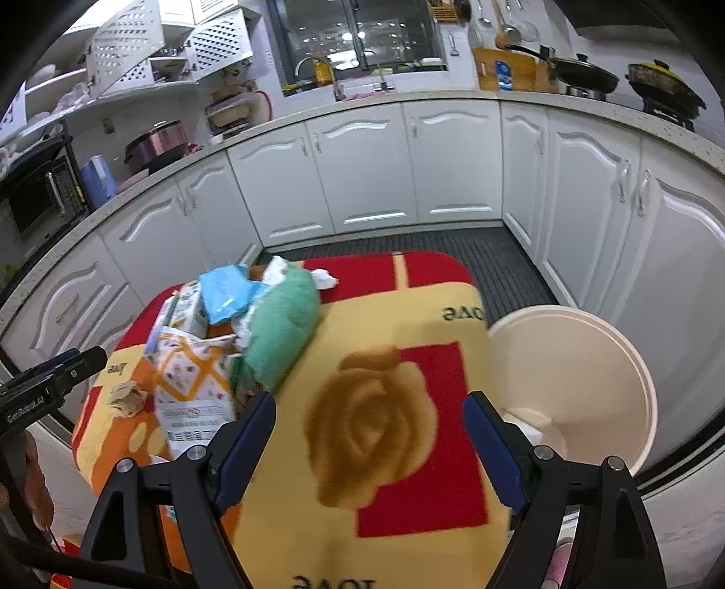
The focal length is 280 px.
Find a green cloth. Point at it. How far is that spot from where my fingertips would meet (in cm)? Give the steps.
Where the fingertips would meet: at (368, 398), depth: about 12.9 cm
Green cloth: at (285, 316), depth: about 24.5 cm
Forward = object depth - fingertip depth = 24.5 - 12.9 = 11.6 cm
Right of the fingertips: about -7.3 cm
Down from the fingertips: about -4.1 cm
Total distance = sqrt(forward^2 + right^2 + down^2) = sqrt(11.6^2 + (-7.3)^2 + (-4.1)^2) = 14.3 cm
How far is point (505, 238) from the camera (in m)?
1.26
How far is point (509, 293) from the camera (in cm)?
99.0
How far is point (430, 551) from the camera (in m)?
0.13
